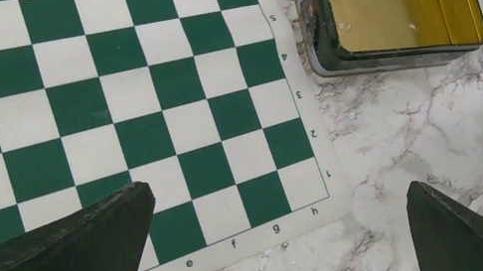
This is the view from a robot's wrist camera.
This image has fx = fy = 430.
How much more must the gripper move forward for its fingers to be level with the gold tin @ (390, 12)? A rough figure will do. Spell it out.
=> thirty centimetres
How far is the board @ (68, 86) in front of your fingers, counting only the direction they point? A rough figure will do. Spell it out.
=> fifteen centimetres
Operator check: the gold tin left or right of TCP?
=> right
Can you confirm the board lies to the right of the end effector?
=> no
